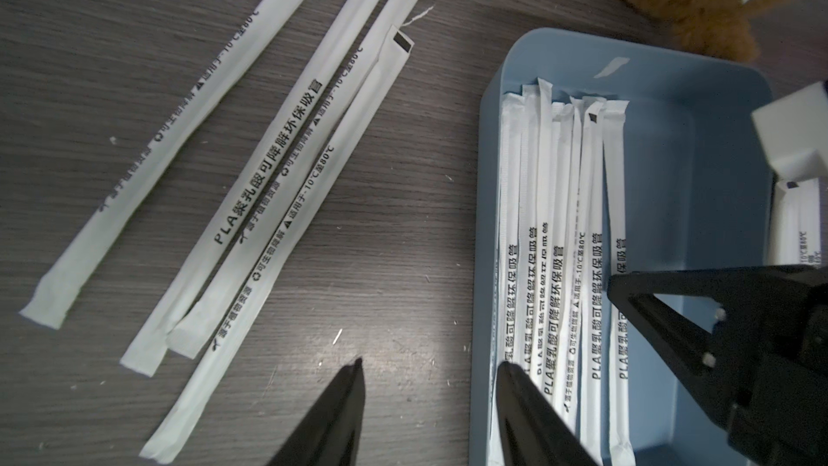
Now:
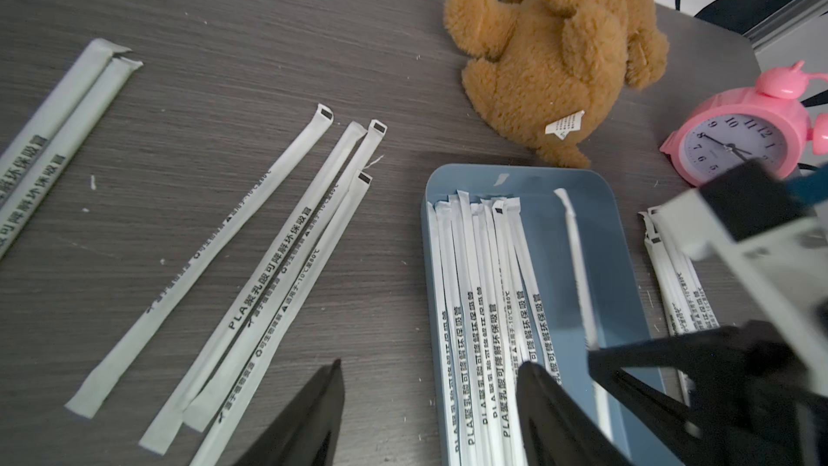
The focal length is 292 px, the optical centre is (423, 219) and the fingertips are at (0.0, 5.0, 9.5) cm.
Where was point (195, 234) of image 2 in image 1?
[154, 105]
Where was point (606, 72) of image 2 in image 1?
out of view
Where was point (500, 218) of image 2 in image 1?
[592, 129]
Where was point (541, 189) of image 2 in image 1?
[664, 92]
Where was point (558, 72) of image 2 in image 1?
out of view
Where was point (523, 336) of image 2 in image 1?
[589, 289]
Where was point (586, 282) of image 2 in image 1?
[687, 229]
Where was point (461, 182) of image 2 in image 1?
[552, 64]
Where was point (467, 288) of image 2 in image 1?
[530, 222]
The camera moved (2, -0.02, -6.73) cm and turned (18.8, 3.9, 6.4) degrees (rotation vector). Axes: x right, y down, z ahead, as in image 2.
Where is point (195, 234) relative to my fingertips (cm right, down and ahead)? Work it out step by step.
In image 1: (154, 105)
Lens distortion: small
Corrected for the turn = (154, 105) rotated by (-18.8, -3.9, -6.4) degrees = (125, 233)
Parallax in x = 125 - 195 = -70 px
Pixels from centre = 125 - 423 = -298 px
Depth = (focal length * move right - pixels from centre * move ahead) / parallax = (292 * 2 - (-298) * (-6.73)) / (-70) = (584 - 2005.54) / (-70) = -1421.54 / (-70) = 20.3 cm
Right of the camera = (x - centre x) * depth / focal length = (195 - 423) * 20.3 / 292 = -15.9 cm
Down from the camera = (y - centre y) * depth / focal length = (234 - 219) * 20.3 / 292 = 1.0 cm
From the fingertips = (right, down, depth) - fingertips = (-15.9, 1.0, 20.3) - (0.0, 5.0, 9.5) = (-15.9, -4.0, 10.8) cm
Would the fingertips close on that exact spot? no
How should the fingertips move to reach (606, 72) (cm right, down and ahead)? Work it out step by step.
In image 1: out of view, so can't triangulate
Estimated depth: about 21.3 cm
Right of the camera: about 13.4 cm
Down from the camera: about -10.1 cm
From the fingertips = (right, down, depth) - fingertips = (13.4, -10.1, 21.3) - (0.0, 5.0, 9.5) = (13.4, -15.1, 11.8) cm
Would the fingertips close on that exact spot? no
